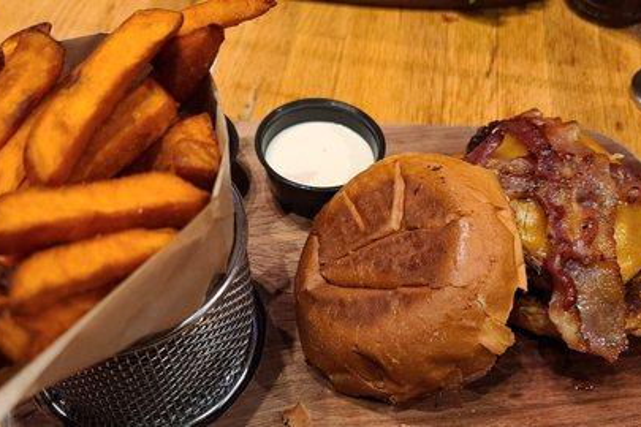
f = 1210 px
[request] How wide does the ramekin of dipping sauce located at (315, 151) measure?
[reply] Approx. 5.7 centimetres.
[request] Along its longest axis, how long is the white dipping sauce located at (318, 154)?
[reply] Approx. 5.2 centimetres.
[request] Distance between the white dipping sauce located at (318, 154) and the sweet potato fry located at (89, 211) please
[reply] Approx. 19.4 centimetres.
